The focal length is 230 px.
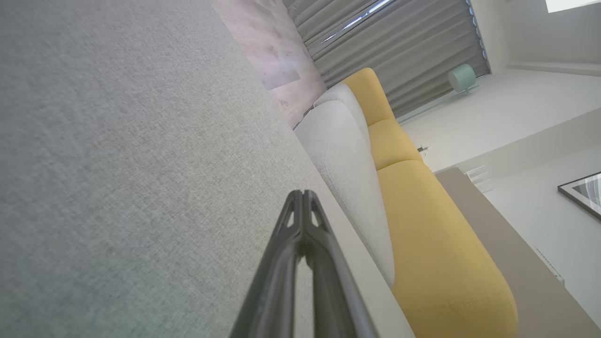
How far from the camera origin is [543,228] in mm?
1280

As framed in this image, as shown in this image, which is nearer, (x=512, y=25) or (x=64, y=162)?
(x=64, y=162)

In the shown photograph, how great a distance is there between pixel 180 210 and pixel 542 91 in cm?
303.0

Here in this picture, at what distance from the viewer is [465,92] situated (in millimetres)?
2935

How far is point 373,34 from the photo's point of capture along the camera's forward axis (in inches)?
120.63

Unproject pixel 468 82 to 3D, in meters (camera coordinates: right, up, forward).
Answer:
(1.990, 1.138, 2.642)

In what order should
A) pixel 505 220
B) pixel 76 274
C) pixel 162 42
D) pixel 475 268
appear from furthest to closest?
1. pixel 505 220
2. pixel 475 268
3. pixel 162 42
4. pixel 76 274

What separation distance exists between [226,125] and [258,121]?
68 millimetres

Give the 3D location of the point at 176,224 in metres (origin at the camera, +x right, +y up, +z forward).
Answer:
(-0.077, -0.028, 0.142)

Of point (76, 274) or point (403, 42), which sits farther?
point (403, 42)

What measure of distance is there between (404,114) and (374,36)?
1177mm

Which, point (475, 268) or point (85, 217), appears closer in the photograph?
point (85, 217)

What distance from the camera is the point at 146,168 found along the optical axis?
13.9cm

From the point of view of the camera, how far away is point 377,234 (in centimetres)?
74.3

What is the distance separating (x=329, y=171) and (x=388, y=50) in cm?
323.2

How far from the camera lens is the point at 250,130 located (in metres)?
0.26

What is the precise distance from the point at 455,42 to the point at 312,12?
195.4 cm

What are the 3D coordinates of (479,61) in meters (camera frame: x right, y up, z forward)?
(2.414, 1.582, 2.987)

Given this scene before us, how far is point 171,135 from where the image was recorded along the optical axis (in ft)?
0.54

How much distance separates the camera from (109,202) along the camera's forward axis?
4.58 inches

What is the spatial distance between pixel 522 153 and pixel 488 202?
0.71m

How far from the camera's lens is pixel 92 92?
0.423 ft

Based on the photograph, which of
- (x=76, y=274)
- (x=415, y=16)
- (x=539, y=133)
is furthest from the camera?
(x=415, y=16)
